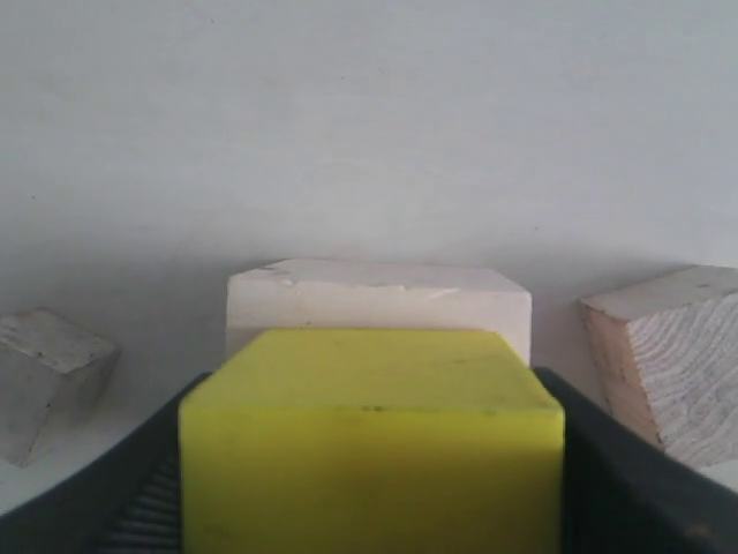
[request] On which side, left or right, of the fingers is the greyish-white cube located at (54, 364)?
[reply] left
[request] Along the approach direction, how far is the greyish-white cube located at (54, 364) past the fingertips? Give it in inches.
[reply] 3.2
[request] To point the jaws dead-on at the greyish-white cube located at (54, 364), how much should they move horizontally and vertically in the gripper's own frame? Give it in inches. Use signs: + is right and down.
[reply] (-4.5, 1.4)
